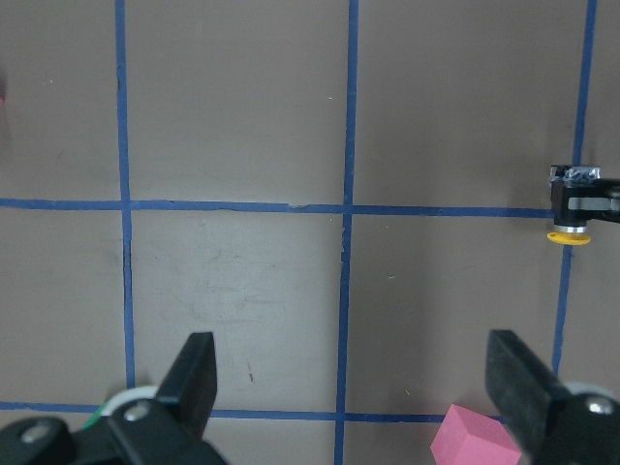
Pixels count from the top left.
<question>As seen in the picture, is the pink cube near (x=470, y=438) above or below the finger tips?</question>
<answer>Below</answer>
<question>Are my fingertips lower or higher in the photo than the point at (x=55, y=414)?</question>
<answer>Higher</answer>
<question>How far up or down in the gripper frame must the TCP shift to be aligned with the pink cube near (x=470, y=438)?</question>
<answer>Down: 223mm</answer>
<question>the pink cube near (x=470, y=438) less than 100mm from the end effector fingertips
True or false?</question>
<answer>False</answer>
